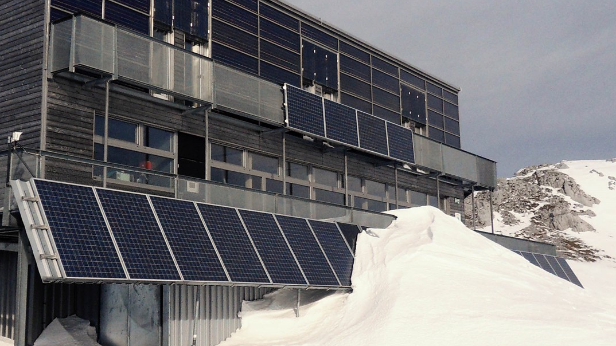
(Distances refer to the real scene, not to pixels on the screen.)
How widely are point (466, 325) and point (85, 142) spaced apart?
10846 millimetres

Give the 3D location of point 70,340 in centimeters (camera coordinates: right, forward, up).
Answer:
(-618, 1825, -438)

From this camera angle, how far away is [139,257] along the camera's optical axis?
48.7ft

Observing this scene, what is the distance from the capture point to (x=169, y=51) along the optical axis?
2060 cm

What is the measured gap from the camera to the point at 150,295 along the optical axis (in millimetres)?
17462

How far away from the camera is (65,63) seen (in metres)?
18.3

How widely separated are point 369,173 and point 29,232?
18.7 meters

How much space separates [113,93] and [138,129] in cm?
132

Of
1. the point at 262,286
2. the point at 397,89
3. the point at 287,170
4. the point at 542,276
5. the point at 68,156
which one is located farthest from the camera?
the point at 397,89

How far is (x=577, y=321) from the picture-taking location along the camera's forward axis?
17699 mm

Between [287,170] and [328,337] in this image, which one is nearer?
[328,337]

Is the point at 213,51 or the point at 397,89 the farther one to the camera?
the point at 397,89

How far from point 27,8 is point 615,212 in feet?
249

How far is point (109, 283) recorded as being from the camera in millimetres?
15555

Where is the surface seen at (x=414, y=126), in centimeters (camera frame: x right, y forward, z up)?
(515, 3547, 227)

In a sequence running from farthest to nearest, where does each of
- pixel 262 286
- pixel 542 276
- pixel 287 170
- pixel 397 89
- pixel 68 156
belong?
pixel 397 89
pixel 287 170
pixel 542 276
pixel 262 286
pixel 68 156

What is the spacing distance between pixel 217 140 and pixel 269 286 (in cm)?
689

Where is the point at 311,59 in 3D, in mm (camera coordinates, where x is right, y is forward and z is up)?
(119, 28857, 4561)

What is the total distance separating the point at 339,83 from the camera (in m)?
30.2

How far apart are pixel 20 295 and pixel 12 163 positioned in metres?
2.72

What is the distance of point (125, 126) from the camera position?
20.5m

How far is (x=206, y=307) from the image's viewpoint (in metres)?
18.1

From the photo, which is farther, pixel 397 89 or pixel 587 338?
pixel 397 89
